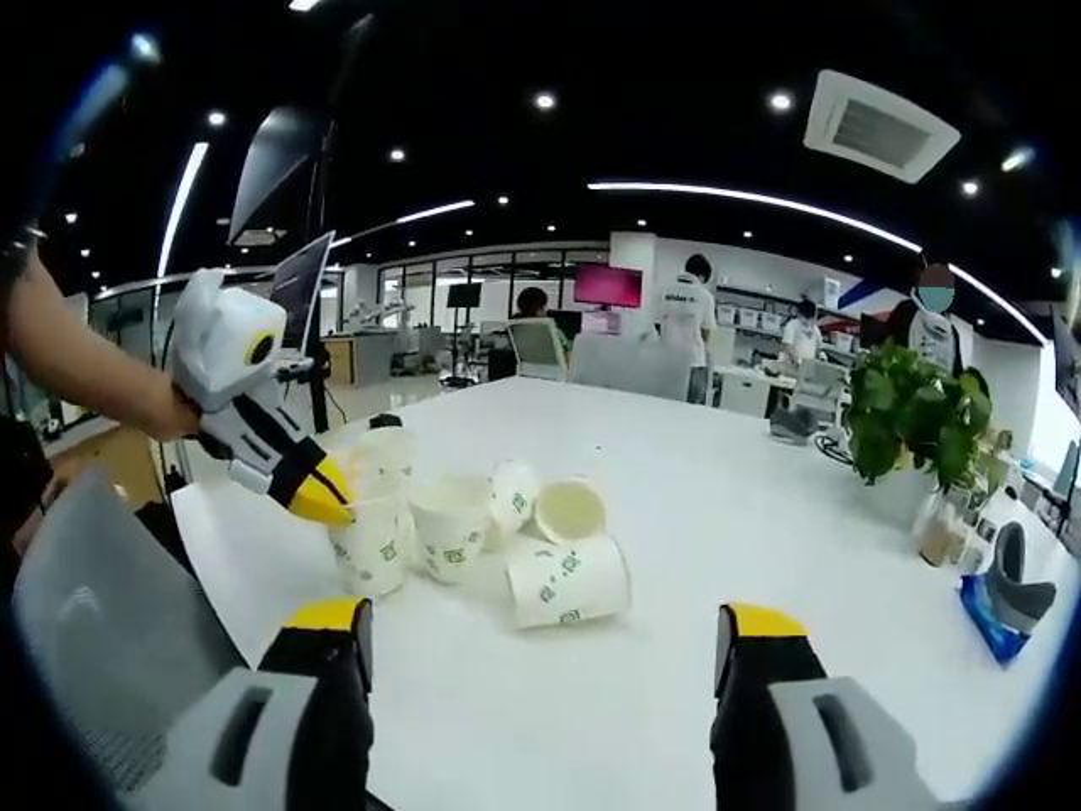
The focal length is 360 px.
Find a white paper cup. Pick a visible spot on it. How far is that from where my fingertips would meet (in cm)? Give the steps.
Where the fingertips would meet: pixel (571, 580), depth: about 12.8 cm
White paper cup: pixel (568, 514), depth: about 35.5 cm
Forward = object depth - fingertip depth = 35.5 - 12.8 = 22.7 cm
Right of the fingertips: about 1.6 cm
Down from the fingertips: about 2.5 cm
Distance = sqrt(forward^2 + right^2 + down^2) = sqrt(22.7^2 + 1.6^2 + 2.5^2) = 22.9 cm
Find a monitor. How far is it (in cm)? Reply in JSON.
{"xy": [605, 286], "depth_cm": 283.8}
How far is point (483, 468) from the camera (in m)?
0.54
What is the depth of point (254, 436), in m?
0.19
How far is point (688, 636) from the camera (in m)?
0.24
